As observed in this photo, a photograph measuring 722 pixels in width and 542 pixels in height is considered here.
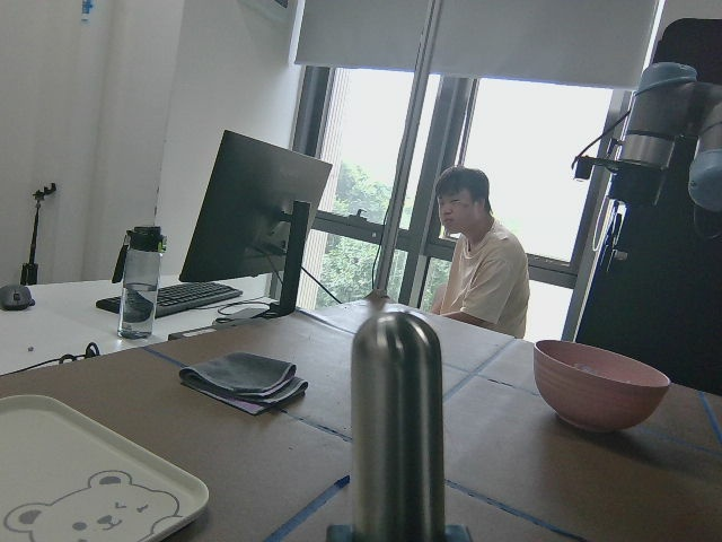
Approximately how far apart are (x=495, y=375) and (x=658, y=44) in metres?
1.757

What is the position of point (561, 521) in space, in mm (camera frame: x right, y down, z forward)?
(199, 246, 522)

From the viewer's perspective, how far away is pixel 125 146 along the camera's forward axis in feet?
7.570

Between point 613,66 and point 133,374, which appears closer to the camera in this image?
point 133,374

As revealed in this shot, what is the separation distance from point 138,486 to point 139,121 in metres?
2.140

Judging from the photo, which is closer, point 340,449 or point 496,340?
point 340,449

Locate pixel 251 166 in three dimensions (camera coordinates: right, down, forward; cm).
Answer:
(-23.3, -22.7, 110.8)

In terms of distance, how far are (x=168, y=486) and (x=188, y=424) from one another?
4.78 inches

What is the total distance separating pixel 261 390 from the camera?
67.1 centimetres

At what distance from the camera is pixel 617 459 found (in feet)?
2.276

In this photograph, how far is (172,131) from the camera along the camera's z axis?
2.260 m

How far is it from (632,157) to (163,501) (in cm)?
77.3

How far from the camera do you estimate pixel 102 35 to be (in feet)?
7.359

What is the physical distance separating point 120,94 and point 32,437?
2.153m

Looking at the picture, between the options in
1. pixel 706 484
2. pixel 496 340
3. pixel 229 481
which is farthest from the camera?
pixel 496 340

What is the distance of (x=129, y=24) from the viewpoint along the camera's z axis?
87.41 inches

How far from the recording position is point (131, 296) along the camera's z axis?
106.7 centimetres

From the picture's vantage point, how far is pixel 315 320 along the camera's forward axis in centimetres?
110.9

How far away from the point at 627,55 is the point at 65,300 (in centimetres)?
224.8

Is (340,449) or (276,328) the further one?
(276,328)

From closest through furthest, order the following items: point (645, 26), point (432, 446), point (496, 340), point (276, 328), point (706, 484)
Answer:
1. point (432, 446)
2. point (706, 484)
3. point (276, 328)
4. point (496, 340)
5. point (645, 26)

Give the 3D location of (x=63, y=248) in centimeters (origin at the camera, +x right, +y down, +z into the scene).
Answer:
(-137.2, -11.6, 241.5)

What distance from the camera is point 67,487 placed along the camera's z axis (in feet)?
1.416
